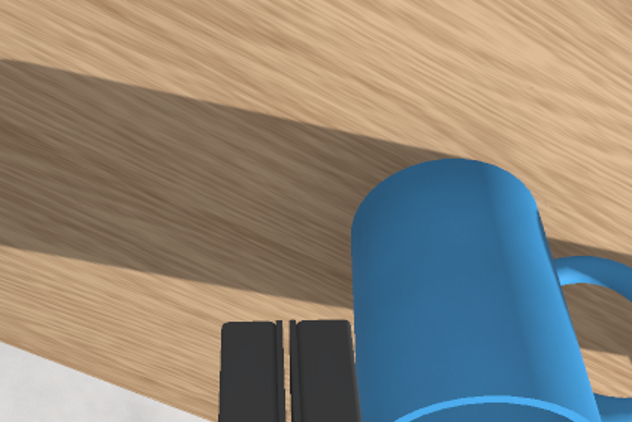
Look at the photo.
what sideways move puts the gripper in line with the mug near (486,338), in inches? right: 2.5 in
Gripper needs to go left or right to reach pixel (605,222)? right
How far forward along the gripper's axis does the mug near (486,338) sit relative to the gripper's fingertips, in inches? approximately 2.8 in
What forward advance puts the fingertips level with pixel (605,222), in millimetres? approximately 153 mm
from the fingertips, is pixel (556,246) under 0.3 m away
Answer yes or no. yes
